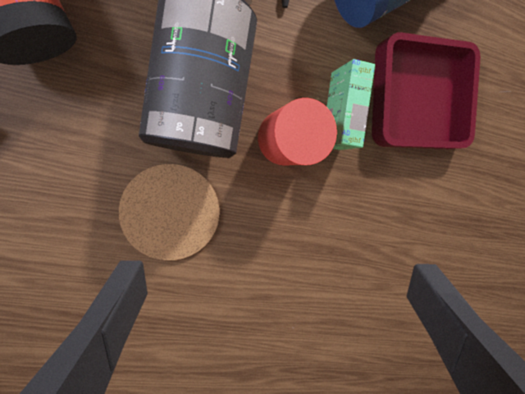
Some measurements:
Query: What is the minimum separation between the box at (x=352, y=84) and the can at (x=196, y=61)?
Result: 0.085m
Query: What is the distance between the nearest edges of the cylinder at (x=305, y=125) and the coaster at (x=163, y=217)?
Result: 0.057m
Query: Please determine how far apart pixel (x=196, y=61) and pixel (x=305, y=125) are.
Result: 0.093m
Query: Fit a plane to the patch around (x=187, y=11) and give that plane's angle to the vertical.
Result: 67 degrees
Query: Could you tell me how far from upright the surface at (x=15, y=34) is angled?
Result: 2 degrees
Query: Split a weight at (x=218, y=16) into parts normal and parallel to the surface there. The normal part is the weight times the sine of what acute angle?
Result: 81 degrees
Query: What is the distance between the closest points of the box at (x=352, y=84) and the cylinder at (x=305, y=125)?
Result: 0.013m
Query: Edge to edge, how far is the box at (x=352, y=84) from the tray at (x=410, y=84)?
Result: 0.026m
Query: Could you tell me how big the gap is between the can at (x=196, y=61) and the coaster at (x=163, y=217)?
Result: 0.012m
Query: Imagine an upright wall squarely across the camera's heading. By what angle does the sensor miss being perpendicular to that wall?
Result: 15 degrees
